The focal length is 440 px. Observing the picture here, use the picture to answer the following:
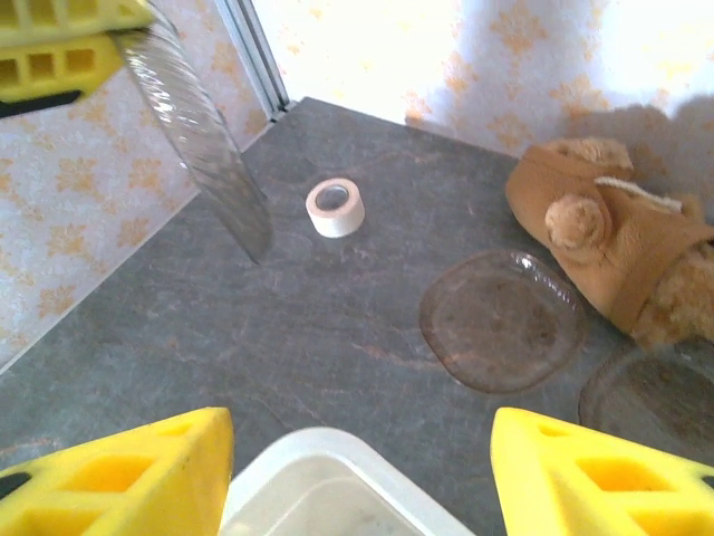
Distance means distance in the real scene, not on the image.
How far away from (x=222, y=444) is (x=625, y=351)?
0.40 meters

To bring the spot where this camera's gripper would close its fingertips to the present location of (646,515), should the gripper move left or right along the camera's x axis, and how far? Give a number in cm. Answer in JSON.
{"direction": "right", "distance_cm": 3.8}

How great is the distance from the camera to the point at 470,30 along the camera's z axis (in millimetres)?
467

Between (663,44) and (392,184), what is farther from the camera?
(392,184)

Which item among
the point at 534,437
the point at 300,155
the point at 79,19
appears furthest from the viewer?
the point at 300,155

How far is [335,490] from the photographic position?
266mm

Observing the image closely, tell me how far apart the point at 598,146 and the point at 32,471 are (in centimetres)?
44.8

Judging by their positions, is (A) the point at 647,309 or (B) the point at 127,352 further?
(B) the point at 127,352

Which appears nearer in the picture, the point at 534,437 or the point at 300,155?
the point at 534,437

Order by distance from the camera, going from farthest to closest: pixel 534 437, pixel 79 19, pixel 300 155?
pixel 300 155, pixel 79 19, pixel 534 437

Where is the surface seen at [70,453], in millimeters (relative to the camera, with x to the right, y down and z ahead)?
(-47, 31, 70)

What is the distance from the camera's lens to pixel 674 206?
0.38 metres

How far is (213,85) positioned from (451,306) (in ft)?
1.69

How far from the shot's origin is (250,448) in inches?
16.30

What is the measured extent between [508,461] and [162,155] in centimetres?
70.0

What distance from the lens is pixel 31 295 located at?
23.42 inches

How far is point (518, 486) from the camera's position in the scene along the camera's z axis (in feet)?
0.26

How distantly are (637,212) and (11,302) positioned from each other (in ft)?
2.41

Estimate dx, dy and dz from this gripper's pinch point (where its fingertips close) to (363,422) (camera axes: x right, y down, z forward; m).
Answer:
(0.001, 0.112, 0.312)

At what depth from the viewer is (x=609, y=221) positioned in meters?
0.36

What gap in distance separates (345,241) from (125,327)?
0.29m

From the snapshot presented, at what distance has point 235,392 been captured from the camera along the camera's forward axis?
451 millimetres

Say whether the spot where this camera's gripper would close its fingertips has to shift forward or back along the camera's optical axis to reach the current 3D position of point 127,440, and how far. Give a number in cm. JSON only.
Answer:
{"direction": "back", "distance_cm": 1.9}

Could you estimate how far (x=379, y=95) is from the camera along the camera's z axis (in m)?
0.63

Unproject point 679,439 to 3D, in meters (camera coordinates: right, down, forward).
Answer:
(0.252, 0.139, 0.342)

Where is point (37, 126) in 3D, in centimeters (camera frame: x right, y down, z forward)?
(-39.2, -16.6, 52.3)

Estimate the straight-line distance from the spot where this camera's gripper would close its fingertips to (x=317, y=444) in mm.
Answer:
146
